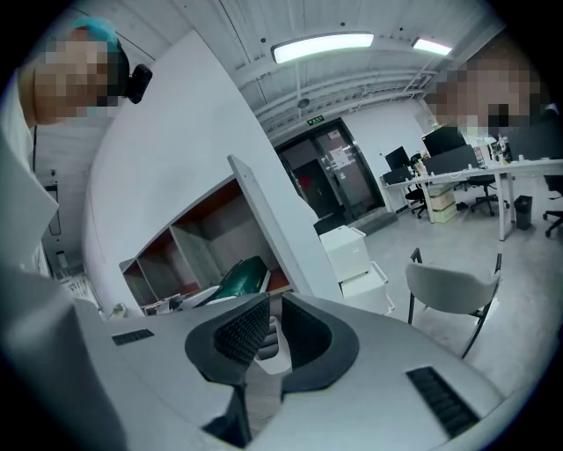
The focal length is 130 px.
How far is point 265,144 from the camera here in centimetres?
38.6

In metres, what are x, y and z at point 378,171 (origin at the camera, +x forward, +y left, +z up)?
(2.575, -2.277, 1.222)

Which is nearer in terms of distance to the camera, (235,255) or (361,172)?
(235,255)

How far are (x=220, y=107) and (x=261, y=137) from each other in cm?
23.4

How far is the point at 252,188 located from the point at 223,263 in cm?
30.1

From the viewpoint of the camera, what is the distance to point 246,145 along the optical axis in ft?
1.286

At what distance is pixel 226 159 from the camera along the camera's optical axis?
406 mm

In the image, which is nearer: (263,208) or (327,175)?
(263,208)

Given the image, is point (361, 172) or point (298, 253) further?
point (361, 172)

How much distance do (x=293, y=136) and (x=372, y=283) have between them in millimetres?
3162

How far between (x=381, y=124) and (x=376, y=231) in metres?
2.611

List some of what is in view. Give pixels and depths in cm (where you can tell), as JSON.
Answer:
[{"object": "shelf", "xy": [263, 220], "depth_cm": 28.3}, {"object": "pack", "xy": [237, 277]}]

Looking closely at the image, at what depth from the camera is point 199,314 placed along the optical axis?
0.062 meters

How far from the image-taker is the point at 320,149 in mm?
2862

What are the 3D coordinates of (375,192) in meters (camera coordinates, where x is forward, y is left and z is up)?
(2.762, -2.261, 0.751)

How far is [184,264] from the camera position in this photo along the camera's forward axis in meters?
0.491

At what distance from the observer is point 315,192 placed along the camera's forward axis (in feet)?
10.055

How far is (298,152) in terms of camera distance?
2978 millimetres
